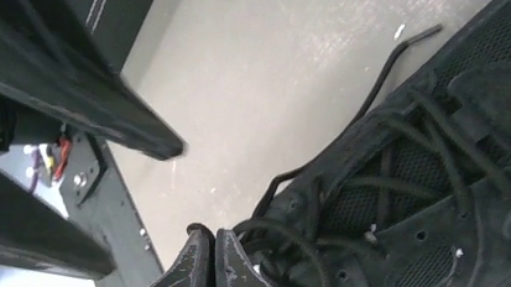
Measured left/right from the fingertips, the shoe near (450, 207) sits 8.0 cm right.
